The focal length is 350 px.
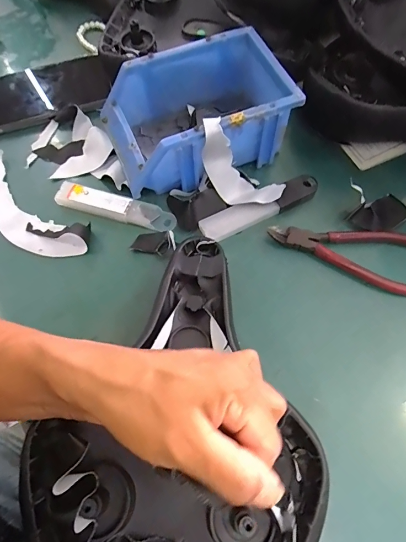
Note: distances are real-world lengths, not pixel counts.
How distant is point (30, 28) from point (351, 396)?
642 millimetres

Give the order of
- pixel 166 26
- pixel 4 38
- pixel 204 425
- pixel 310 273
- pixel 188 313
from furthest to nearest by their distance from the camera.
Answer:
pixel 4 38, pixel 166 26, pixel 310 273, pixel 188 313, pixel 204 425

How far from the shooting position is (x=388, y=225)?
34.1cm

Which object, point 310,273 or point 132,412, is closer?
point 132,412

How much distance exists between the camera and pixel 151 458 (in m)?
0.17

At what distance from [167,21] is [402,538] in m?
0.57

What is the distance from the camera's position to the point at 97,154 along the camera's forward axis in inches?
15.17

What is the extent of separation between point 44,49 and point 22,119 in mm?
160

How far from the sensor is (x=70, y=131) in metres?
0.42

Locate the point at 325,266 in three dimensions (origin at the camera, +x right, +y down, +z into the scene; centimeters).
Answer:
(11.7, -0.4, 33.9)

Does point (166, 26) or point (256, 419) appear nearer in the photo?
point (256, 419)

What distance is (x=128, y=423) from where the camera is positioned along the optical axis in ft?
0.54

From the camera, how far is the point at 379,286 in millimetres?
326

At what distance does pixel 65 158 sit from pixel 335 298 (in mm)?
328

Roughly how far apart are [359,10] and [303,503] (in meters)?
0.44

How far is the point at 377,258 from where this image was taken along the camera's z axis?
33.5cm

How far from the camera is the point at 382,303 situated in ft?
1.06

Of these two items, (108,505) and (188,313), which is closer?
(108,505)

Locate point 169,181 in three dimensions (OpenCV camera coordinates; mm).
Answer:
(-34, -91, 359)

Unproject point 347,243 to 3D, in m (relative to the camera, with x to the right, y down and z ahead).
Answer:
(0.138, -0.026, 0.339)

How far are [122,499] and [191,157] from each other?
275mm

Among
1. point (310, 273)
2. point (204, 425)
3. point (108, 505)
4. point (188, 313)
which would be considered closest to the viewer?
point (204, 425)

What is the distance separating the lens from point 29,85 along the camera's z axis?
42.6 centimetres
